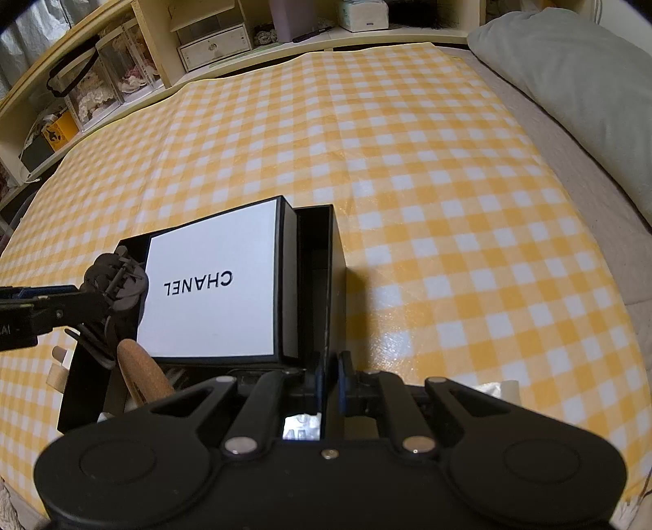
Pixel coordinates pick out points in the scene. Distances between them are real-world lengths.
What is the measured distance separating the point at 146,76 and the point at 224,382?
2.486 feet

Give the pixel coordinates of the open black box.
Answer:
(335, 261)

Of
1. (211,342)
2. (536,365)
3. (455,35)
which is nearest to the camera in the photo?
(211,342)

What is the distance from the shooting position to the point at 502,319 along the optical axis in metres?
0.191

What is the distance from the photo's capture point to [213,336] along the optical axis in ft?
0.484

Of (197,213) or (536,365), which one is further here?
(197,213)

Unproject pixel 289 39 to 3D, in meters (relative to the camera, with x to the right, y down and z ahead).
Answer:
(-0.092, -0.520, 0.490)

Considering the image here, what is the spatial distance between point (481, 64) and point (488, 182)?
35.8 cm

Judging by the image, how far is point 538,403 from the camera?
0.505 feet

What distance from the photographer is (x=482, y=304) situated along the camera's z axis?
200 millimetres

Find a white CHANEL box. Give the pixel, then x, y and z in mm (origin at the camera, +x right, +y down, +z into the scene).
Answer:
[216,285], at (-63, 2, 156)

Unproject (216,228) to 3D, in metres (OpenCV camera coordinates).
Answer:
(-0.069, -0.032, 0.168)

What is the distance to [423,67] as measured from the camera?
39.3 centimetres

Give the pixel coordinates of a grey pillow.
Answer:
[569, 76]

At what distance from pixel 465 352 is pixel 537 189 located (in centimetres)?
19.3

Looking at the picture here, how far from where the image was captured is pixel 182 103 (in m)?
0.428

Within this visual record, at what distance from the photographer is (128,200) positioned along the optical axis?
0.339 metres

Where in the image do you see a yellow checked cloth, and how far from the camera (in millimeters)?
(407,143), 300 millimeters

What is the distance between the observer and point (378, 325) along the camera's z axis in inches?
8.13

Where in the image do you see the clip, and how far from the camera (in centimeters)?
(115,281), 16.4 centimeters

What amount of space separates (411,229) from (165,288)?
191 mm

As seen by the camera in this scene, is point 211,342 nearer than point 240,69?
Yes
